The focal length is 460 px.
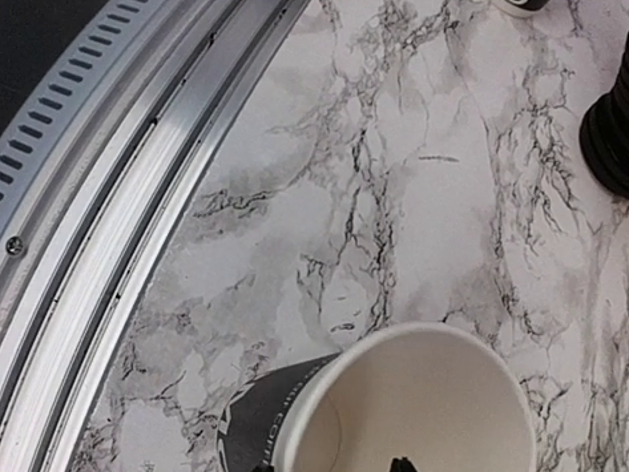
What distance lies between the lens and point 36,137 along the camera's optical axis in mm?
230

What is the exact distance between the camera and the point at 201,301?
22.0 centimetres

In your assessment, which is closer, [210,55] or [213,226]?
[213,226]

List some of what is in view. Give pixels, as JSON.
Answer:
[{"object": "takeout coffee cup", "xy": [351, 456]}]

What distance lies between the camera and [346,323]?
0.232 meters

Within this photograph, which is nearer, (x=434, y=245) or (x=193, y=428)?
(x=193, y=428)

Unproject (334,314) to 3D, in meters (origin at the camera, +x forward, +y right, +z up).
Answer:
(0.232, 0.010, -0.040)

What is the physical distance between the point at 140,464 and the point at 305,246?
0.455 feet

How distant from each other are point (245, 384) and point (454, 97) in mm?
231

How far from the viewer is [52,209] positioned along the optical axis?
0.721 feet

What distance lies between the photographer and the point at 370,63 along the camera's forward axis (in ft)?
0.963

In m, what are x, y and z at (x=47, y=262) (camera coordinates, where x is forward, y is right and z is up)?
(0.211, -0.139, -0.013)

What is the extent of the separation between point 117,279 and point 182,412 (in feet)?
0.241

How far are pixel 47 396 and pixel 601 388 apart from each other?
33.1cm

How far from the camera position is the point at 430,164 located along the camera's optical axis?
0.906 ft

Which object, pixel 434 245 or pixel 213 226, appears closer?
pixel 213 226

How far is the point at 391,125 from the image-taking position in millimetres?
279

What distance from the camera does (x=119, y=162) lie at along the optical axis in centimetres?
23.7
